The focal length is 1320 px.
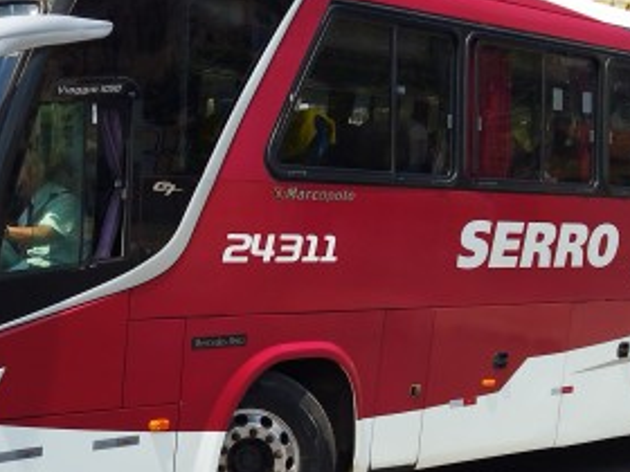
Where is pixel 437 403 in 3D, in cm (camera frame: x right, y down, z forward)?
(77, 105, 833)

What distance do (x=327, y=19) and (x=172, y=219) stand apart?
5.30ft

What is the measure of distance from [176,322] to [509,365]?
2.89 m

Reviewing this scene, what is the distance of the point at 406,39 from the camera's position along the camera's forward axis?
807 centimetres

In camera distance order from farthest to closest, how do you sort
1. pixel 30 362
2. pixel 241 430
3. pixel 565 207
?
pixel 565 207 → pixel 241 430 → pixel 30 362

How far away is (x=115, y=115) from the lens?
6565mm

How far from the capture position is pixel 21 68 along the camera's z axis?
6184 millimetres

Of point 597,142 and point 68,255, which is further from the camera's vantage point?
point 597,142

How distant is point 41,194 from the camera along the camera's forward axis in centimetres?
629

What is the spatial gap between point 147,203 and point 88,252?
427mm

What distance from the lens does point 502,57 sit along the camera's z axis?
28.7ft

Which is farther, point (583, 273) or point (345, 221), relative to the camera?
point (583, 273)

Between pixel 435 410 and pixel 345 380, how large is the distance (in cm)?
83

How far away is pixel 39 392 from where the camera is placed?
6.24 meters

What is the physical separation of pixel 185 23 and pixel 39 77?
977 mm

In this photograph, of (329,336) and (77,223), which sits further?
(329,336)

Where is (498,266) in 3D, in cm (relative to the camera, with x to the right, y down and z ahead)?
(121, 20, 870)

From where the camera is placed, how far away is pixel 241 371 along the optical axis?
7.13 meters

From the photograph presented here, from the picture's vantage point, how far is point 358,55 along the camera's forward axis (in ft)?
25.5

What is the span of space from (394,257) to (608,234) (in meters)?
2.37

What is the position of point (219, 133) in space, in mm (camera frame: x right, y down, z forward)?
(-511, -548, 7014)

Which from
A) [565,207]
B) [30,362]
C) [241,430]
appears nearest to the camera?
[30,362]

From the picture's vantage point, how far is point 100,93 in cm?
649
